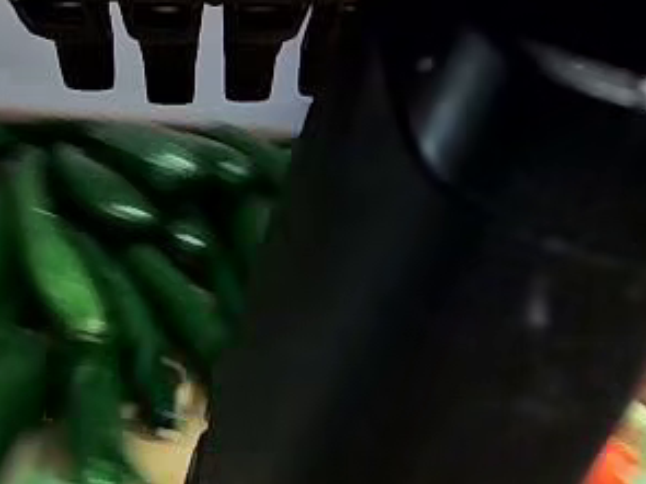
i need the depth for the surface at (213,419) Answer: 9 centimetres.
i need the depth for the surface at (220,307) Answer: 38 centimetres.
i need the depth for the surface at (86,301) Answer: 32 centimetres.
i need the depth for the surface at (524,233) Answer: 6 centimetres.
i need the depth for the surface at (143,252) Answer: 40 centimetres.
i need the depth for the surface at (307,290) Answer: 7 centimetres.
